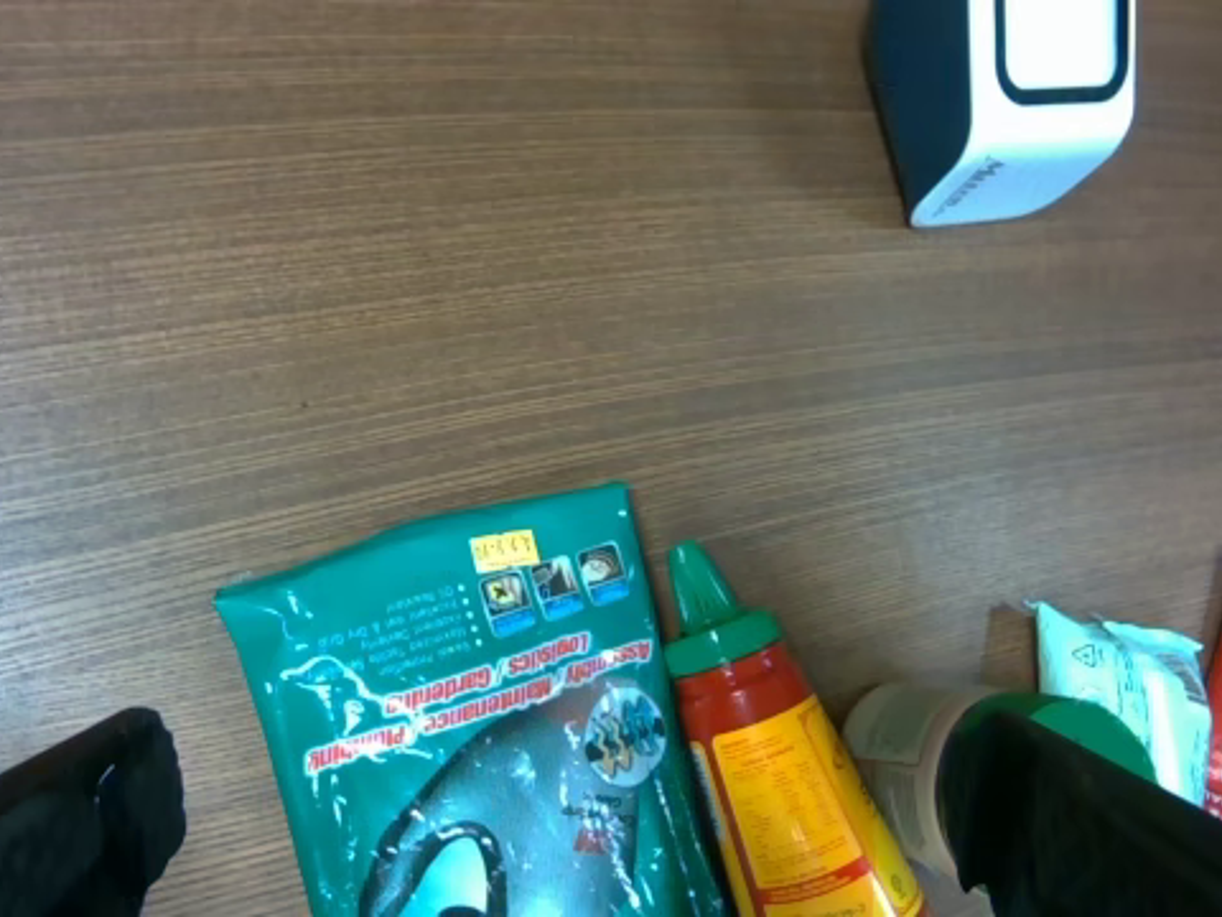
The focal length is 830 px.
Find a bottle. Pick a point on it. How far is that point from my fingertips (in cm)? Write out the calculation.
Where the fingertips would meet: at (567, 753), depth ≈ 9.5 cm
Bottle: at (808, 841), depth ≈ 25.4 cm
Ahead = object depth - fingertip depth = 25.4 - 9.5 = 15.9 cm
Right of the fingertips ≈ 7.3 cm
Down from the fingertips ≈ 8.4 cm
Straight-line distance = √(ahead² + right² + down²) = √(15.9² + 7.3² + 8.4²) = 19.4 cm
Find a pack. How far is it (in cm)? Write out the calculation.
Pixel: (451, 653)
Edges: (280, 786), (667, 694)
Size in pixels = √((667 - 280)² + (786 - 694)²) = 398 px
Actual size ≈ 12.6 cm
Depth = focal length · actual size / size in pixels = 830 · 12.6 / 398 = 26.3 cm
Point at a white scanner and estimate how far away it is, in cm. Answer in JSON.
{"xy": [999, 75], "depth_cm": 31.7}
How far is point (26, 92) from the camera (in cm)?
27.6
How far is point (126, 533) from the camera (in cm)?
26.1
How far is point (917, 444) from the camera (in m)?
0.35
